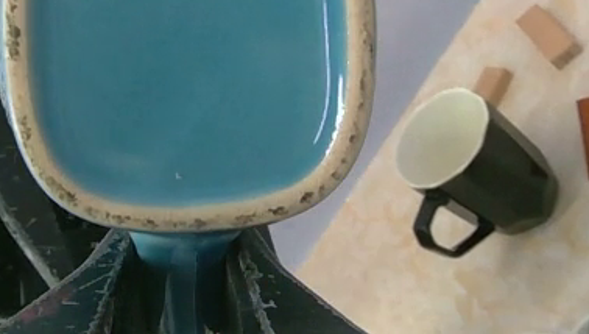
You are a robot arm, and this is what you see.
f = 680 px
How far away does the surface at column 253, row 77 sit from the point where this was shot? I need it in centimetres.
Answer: The depth is 9.0 cm.
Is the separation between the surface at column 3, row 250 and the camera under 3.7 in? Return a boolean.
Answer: False
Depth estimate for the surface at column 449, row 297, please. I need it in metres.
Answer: Roughly 0.584 m.
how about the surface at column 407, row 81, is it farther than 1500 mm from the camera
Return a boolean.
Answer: False
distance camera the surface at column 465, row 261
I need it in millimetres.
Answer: 591 mm from the camera.
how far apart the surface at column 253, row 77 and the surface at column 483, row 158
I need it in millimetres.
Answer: roughly 423 mm
